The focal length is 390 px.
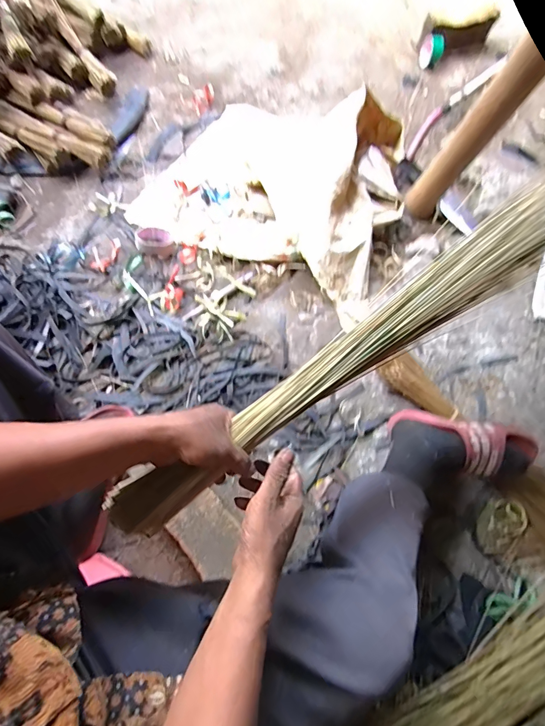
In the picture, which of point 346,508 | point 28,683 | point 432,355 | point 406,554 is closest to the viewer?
point 28,683

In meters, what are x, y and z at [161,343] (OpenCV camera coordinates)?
(-0.250, -0.043, 0.878)

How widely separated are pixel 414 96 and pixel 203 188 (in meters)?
0.830

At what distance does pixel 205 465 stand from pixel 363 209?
0.743m

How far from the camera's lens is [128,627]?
41.8 centimetres

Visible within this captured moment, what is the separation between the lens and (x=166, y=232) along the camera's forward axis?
1.003 m

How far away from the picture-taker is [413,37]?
4.687 feet

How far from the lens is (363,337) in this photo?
51.4cm

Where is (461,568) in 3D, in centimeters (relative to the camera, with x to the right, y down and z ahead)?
(37.2, 40.5, 76.6)

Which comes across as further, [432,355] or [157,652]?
[432,355]

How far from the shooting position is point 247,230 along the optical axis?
1.048 meters

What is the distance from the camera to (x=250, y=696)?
330 mm

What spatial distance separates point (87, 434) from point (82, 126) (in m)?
1.060

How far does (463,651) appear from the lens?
0.655m

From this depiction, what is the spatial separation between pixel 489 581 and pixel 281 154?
1.132 meters

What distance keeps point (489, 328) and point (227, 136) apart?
0.897 m

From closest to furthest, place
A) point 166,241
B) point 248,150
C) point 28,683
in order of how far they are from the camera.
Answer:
point 28,683 → point 166,241 → point 248,150

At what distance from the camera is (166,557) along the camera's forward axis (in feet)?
2.282

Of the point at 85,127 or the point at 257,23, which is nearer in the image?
the point at 85,127

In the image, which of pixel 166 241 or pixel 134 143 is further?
pixel 134 143

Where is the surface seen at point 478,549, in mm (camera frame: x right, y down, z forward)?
(410, 371, 773)

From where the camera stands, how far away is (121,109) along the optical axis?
46.79 inches

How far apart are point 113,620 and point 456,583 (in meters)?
0.637
